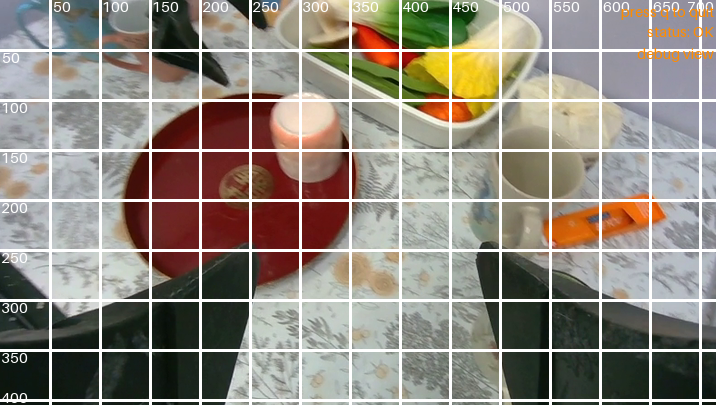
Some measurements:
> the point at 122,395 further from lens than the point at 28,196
nope
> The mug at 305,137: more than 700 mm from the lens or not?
nope
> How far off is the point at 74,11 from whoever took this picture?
577 mm
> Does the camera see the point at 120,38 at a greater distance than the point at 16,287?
yep
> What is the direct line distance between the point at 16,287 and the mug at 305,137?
385 mm
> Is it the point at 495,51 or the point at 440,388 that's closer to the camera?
the point at 440,388
